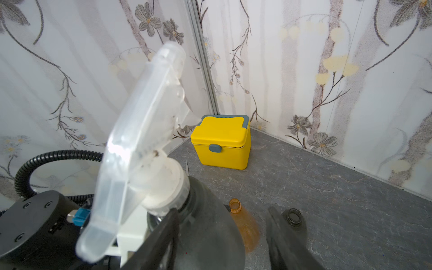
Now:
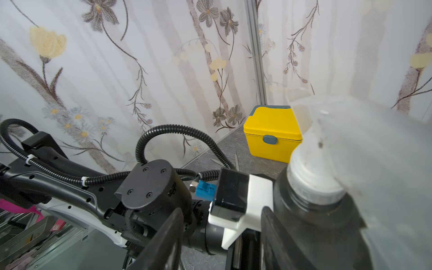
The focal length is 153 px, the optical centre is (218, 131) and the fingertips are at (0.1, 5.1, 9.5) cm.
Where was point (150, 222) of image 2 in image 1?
[31, 267]
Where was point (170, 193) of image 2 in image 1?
[54, 229]
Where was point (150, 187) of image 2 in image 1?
[25, 227]
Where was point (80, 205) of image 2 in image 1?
out of view
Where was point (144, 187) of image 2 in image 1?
[17, 229]
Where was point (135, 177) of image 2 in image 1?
[11, 216]
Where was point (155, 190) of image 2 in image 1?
[29, 230]
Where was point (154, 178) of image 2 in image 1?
[34, 215]
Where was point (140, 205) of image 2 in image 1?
[3, 253]
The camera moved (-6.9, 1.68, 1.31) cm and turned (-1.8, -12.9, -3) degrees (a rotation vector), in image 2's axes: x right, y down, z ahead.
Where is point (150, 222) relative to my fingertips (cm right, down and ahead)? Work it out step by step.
Same point in image 1: (31, 267)
Lens distortion: small
Without the rotation = (31, 267) rotated by (1.8, 12.9, 3) degrees = (97, 226)
Parallax in x = 97 - 150 = -53 px
Pixels from centre = 97 - 218 = -121 px
Depth = (focal length * move right - pixels from centre * move ahead) / parallax = (153 * (-6.9) - (-121) * 1.31) / (-53) = (-1055.7 - (-158.51)) / (-53) = -897.19 / (-53) = 16.9 cm
Right of the camera: about -7.7 cm
Down from the camera: about 9.4 cm
From the fingertips = (right, down, depth) - fingertips = (-7.7, 9.4, 16.9) - (0.1, 5.1, 9.5) = (-7.8, 4.3, 7.4) cm
Would the fingertips close on that exact spot? no
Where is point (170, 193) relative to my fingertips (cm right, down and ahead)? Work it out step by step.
Same point in image 1: (54, 229)
Lens distortion: small
Without the rotation = (54, 229) rotated by (1.8, 12.9, 3) degrees = (113, 200)
Parallax in x = 113 - 170 = -57 px
Pixels from centre = 113 - 218 = -105 px
Depth = (focal length * move right - pixels from centre * move ahead) / parallax = (153 * (-6.9) - (-105) * 1.31) / (-57) = (-1055.7 - (-137.55)) / (-57) = -918.15 / (-57) = 16.1 cm
Right of the camera: about -5.1 cm
Down from the camera: about 6.2 cm
From the fingertips = (right, down, depth) - fingertips = (-5.1, 6.2, 16.1) - (0.1, 5.1, 9.5) = (-5.2, 1.1, 6.6) cm
Would the fingertips close on that exact spot? no
